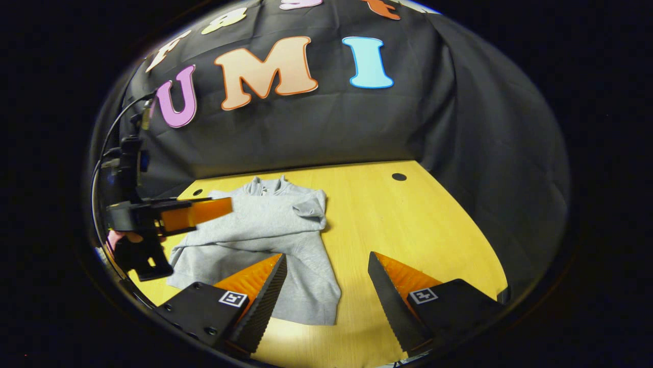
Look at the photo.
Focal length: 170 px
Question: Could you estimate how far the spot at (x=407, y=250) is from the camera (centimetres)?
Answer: around 28.0 centimetres

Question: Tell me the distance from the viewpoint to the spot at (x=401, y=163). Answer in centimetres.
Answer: around 63.8 centimetres

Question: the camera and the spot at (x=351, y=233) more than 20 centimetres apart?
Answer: yes

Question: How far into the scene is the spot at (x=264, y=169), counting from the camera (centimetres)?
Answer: around 64.0 centimetres

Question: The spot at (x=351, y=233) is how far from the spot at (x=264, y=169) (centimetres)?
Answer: around 47.8 centimetres

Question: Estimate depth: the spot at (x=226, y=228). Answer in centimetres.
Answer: around 32.3 centimetres

